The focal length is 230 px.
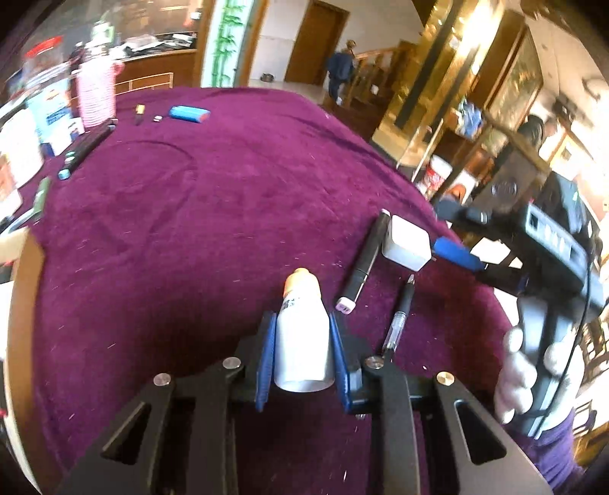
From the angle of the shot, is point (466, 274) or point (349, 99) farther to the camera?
point (349, 99)

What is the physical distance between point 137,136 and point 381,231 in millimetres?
381

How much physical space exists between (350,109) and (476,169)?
1758 millimetres

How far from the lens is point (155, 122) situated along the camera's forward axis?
0.989ft

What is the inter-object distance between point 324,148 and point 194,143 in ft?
0.673

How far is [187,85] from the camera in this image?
31.45 inches

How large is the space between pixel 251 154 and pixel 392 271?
0.231 meters

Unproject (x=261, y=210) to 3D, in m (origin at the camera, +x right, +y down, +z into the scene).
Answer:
(-0.042, -0.046, 0.228)

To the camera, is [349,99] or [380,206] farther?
[349,99]

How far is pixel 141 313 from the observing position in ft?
0.439

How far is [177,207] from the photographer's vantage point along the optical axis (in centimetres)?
20.1

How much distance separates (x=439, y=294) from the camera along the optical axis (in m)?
0.222

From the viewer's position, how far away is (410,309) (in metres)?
0.199

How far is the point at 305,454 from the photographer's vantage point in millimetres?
108

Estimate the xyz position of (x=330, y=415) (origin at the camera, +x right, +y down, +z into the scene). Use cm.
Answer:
(1.8, 10.5, 12.8)

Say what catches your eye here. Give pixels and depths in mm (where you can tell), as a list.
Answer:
- white cube charger [405,243]: 219 mm
- clear pen [400,316]
- purple cloth [190,228]: 191 mm
- black marker [363,262]: 206 mm
- small white bottle [302,334]: 97 mm
- blue tube [189,114]: 315 mm

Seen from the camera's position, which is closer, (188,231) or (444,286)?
(188,231)

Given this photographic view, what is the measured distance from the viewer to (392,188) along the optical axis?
333 millimetres
